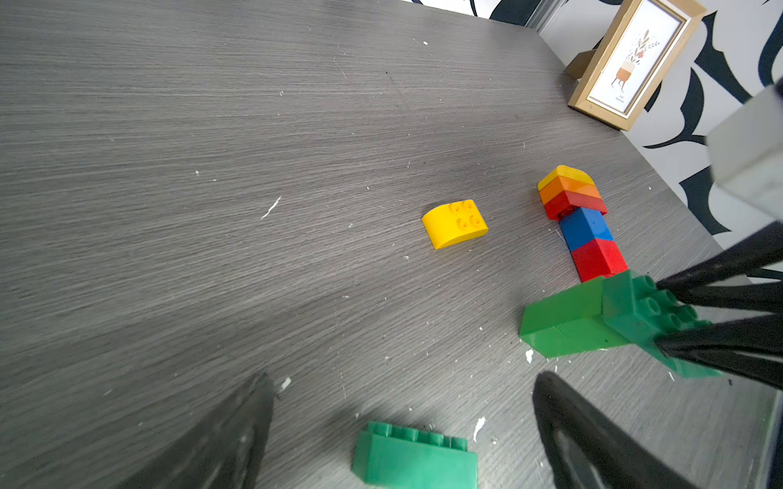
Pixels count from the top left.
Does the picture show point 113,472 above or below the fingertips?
In the picture, point 113,472 is below the fingertips.
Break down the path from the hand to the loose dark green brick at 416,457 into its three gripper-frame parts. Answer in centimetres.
Estimate: 0.9 centimetres right, 7.1 centimetres down and 1.5 centimetres forward.
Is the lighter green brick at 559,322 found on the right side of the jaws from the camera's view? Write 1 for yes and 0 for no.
1
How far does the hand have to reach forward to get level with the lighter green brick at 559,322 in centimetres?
Approximately 9.0 centimetres.
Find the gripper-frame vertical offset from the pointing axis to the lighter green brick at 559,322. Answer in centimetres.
For the arm to point straight at the lighter green brick at 559,322, its up/down shift in gripper coordinates is 5.7 centimetres down.
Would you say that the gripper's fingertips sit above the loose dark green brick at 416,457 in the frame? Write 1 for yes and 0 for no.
1.
